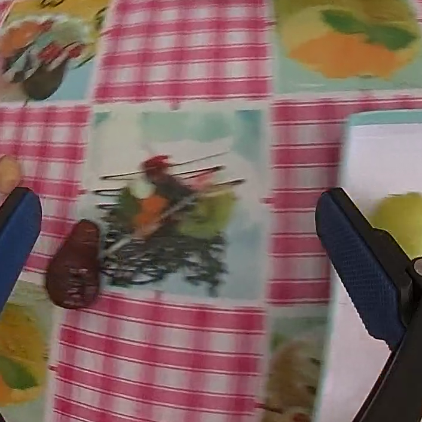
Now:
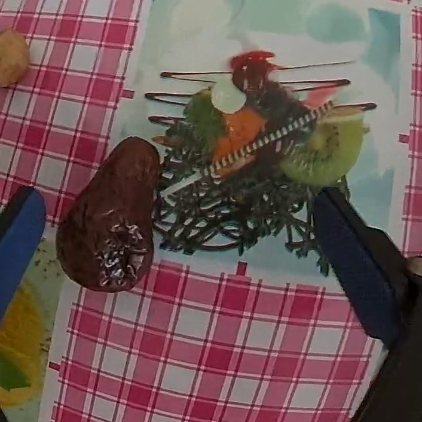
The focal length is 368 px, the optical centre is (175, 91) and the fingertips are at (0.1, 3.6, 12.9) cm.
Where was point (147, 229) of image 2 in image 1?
[94, 271]
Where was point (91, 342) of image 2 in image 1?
[73, 348]
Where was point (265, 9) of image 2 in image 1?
[163, 126]
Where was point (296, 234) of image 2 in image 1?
[191, 271]
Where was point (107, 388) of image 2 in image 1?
[86, 380]
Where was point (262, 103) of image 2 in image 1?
[163, 189]
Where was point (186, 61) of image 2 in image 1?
[115, 167]
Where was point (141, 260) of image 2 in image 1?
[91, 289]
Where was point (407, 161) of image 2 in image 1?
[270, 215]
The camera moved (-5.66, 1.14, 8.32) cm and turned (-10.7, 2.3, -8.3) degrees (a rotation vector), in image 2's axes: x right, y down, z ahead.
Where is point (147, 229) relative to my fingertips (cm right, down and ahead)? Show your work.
In image 1: (94, 271)
Lens distortion: too large to triangulate
Depth by eye ≈ 11.6 cm
Right of the camera ≈ -0.9 cm
Down from the camera ≈ 4.6 cm
Offset = (right, down, depth) - fingertips = (-0.9, 4.6, 11.6) - (0.1, 3.6, 12.9) = (-1.0, 1.0, -1.3) cm
Is that point where the fingertips would close? yes
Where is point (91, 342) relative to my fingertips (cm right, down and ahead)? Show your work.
In image 1: (73, 348)
Lens distortion: too large to triangulate
Depth by eye ≈ 12.0 cm
Right of the camera ≈ -3.4 cm
Down from the camera ≈ 10.1 cm
Offset = (right, down, depth) - fingertips = (-3.4, 10.1, 12.0) - (0.1, 3.6, 12.9) = (-3.5, 6.5, -0.9) cm
Is that point where the fingertips would close? no
